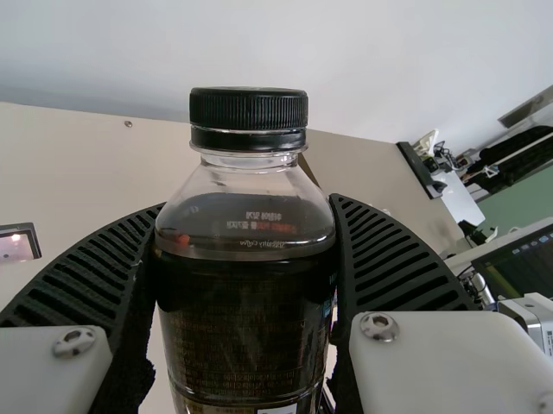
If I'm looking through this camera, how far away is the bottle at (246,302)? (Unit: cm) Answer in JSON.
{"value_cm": 9.3}
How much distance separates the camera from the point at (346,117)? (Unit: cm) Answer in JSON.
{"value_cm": 112.9}
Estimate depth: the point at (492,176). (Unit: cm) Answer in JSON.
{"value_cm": 271.2}
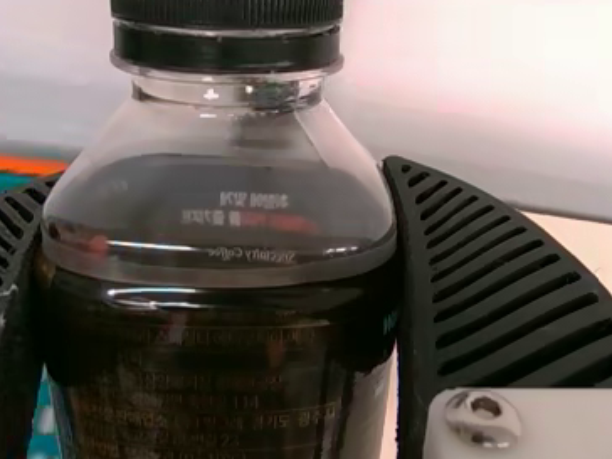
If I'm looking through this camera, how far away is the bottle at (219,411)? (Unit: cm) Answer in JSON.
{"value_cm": 9.4}
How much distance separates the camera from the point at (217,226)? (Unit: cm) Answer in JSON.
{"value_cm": 9.2}
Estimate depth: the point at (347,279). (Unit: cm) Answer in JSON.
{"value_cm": 9.4}
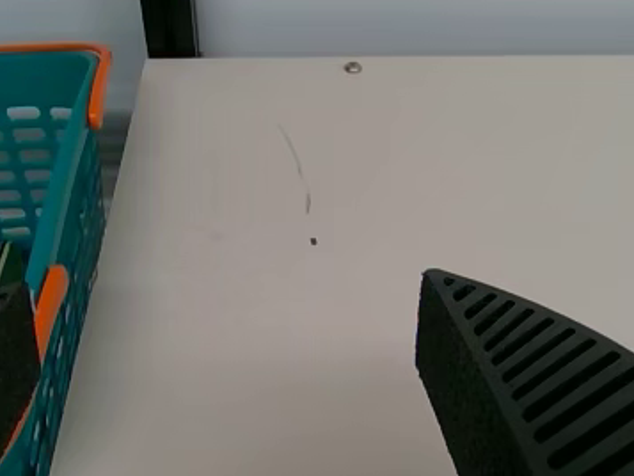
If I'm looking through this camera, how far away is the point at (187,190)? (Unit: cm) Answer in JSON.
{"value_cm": 45.8}
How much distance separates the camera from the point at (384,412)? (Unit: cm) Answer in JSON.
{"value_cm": 34.3}
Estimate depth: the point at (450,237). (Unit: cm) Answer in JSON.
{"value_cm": 43.5}
